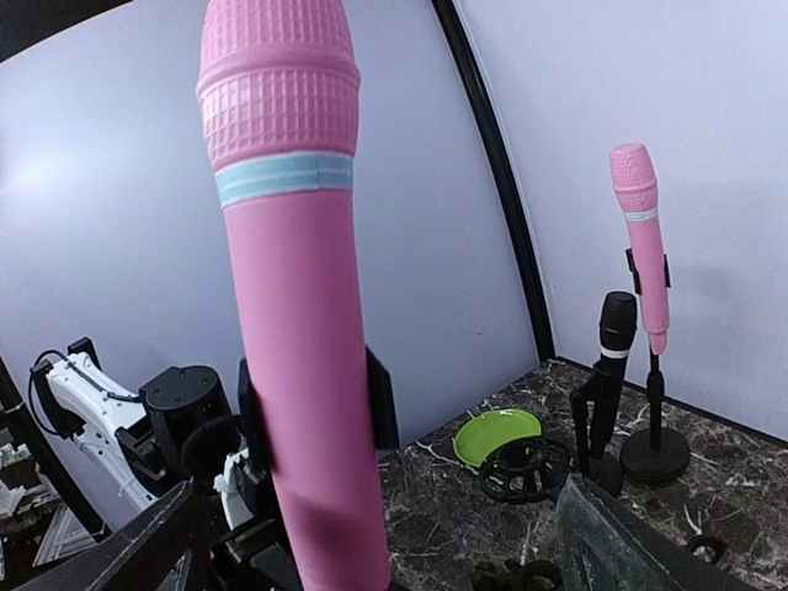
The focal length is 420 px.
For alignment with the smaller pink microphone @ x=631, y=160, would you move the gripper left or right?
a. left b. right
b.
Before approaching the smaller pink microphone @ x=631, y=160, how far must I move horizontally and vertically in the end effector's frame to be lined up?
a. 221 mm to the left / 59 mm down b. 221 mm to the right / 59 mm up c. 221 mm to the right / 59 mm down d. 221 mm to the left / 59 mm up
b.
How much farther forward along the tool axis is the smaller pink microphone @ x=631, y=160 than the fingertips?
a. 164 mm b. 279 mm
b.
